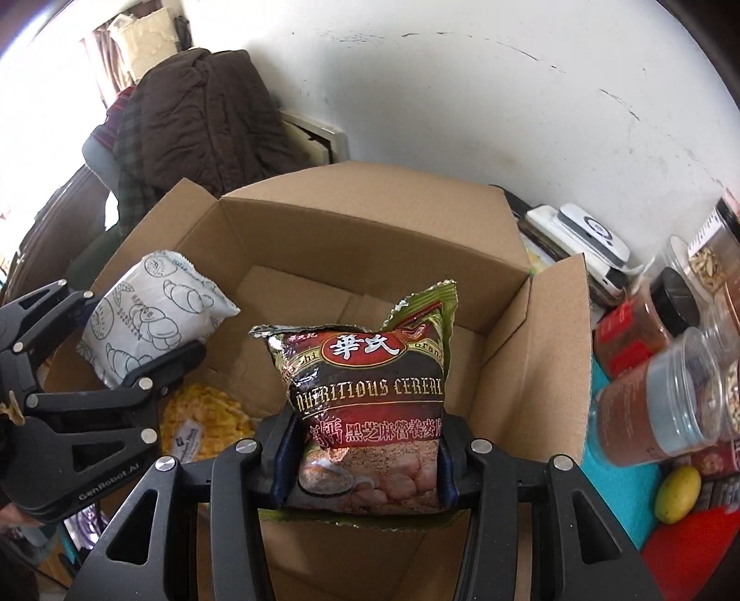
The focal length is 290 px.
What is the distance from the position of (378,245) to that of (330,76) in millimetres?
599

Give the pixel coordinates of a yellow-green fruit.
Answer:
(678, 493)

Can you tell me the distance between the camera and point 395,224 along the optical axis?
0.536 ft

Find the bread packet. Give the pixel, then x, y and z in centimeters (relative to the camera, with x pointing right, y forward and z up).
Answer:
(153, 305), at (-10.8, 11.6, 0.5)

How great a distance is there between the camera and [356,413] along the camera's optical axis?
0.247 ft

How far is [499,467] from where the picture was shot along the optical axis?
6.3 centimetres

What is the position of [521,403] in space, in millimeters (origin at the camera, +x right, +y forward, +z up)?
(70, 110, -39)

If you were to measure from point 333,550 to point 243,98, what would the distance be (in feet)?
2.558

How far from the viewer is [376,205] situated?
0.186 meters

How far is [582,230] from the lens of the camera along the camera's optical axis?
22.7 cm

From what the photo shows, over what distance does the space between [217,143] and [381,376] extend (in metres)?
0.659

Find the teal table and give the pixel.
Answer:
(615, 486)

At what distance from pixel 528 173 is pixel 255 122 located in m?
0.588

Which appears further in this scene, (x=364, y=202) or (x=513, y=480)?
(x=364, y=202)

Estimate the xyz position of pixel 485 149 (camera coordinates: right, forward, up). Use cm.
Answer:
(17.3, 33.1, 23.8)

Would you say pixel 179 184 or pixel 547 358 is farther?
pixel 179 184

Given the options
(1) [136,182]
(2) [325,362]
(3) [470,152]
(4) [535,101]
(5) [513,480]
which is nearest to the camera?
(5) [513,480]

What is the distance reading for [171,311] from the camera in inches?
4.70

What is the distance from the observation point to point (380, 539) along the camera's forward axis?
14.6 centimetres

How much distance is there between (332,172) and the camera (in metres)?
0.264
